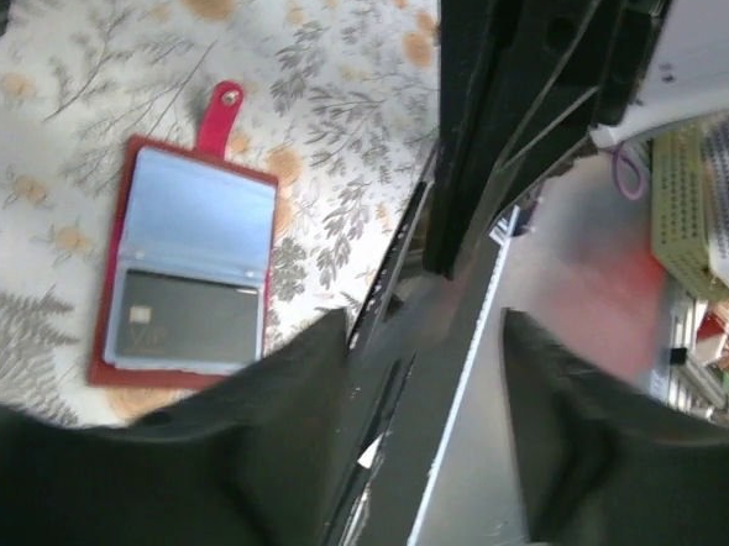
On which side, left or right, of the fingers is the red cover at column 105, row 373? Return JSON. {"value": "left"}
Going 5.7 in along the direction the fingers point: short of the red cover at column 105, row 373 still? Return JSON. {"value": false}
